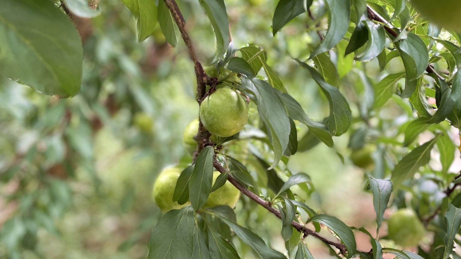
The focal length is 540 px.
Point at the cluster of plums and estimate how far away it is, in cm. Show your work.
Pixel: (219, 125)
Opposite edges: (172, 209), (235, 90)
Apparent size = √((235 − 172)² + (209 − 90)²) = 135 px
True size ≈ 7.9 cm
Distance = focal length × true size ÷ apparent size = 540 × 7.9 ÷ 135 = 31.6 cm
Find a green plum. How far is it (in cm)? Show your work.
Pixel: (224, 112)
Opposite edges: (211, 133), (236, 91)
Apparent size = √((236 − 211)² + (133 − 91)²) = 49 px
True size ≈ 2.8 cm
Distance = focal length × true size ÷ apparent size = 540 × 2.8 ÷ 49 = 30.9 cm
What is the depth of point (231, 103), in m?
0.307
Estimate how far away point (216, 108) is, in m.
0.306
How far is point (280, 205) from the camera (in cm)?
32.0
